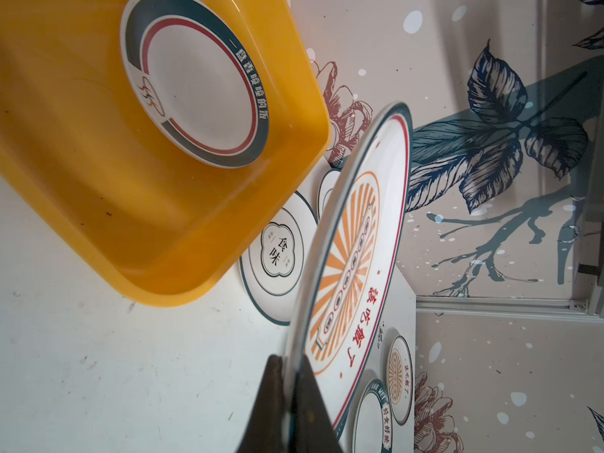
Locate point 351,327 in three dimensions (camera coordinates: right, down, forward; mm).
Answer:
(35, 67, 187)

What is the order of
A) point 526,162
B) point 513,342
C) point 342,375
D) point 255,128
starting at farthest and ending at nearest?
point 513,342, point 526,162, point 255,128, point 342,375

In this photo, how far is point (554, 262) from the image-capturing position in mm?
636

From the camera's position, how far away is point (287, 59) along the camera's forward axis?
0.355 metres

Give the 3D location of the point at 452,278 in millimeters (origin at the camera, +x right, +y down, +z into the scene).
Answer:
(449, 146, 805)

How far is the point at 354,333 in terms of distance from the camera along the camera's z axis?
0.630ft

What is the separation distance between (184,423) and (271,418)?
0.761 feet

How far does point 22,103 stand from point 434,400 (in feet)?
3.340

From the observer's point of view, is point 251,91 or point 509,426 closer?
point 251,91

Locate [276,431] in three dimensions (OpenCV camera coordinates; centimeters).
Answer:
(-0.7, 4.7, 6.3)

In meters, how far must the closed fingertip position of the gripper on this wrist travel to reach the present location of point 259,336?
0.243

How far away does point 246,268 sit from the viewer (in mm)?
303

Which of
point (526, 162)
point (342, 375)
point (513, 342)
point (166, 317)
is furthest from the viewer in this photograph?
point (513, 342)

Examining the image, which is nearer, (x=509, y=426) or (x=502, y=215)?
(x=502, y=215)

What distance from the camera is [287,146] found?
1.278 feet

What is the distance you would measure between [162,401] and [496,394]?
85.6 centimetres

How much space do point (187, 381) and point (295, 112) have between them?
35.0 cm

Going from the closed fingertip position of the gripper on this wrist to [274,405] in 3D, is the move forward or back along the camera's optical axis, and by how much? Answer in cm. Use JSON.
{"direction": "back", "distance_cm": 2.5}

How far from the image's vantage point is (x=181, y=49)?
0.257 meters

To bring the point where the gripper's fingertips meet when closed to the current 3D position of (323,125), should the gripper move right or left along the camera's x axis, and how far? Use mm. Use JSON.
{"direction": "right", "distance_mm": 38}

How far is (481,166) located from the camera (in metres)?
0.488

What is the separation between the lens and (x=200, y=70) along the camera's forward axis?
0.895ft

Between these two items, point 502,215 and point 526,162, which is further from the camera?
point 502,215

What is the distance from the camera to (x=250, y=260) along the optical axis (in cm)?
31.3

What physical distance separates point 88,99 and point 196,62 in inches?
4.69

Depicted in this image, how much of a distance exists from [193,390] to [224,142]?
0.244m

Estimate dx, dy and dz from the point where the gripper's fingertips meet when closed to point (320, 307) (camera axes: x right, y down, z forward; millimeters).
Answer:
(16, -10, 39)
